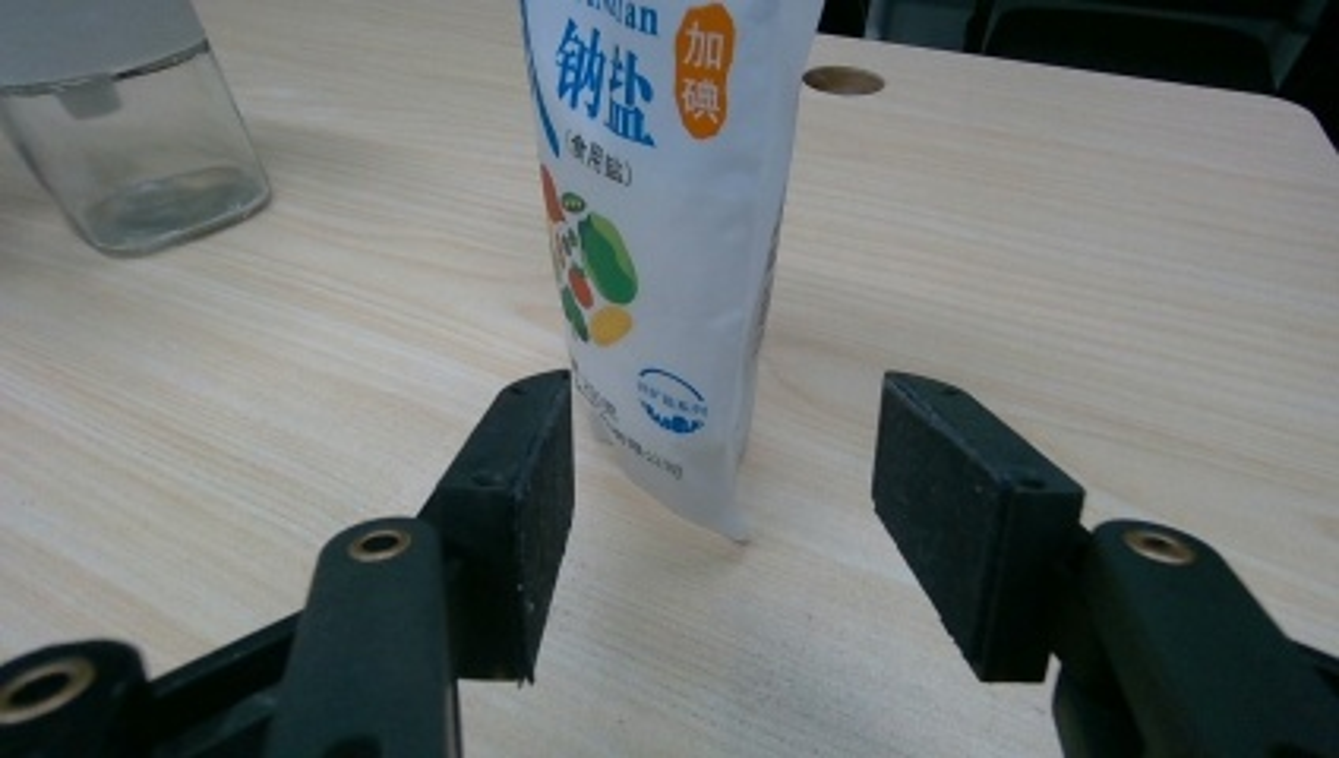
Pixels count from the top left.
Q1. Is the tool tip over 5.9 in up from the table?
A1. No.

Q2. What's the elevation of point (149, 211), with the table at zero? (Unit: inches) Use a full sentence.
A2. Measured up from the table, point (149, 211) is at 0.7 in.

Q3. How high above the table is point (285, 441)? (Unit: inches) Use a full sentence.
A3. Relative to the table, the height of point (285, 441) is 0.0 in.

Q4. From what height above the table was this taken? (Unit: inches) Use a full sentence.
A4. The camera is 5.9 in above the table.

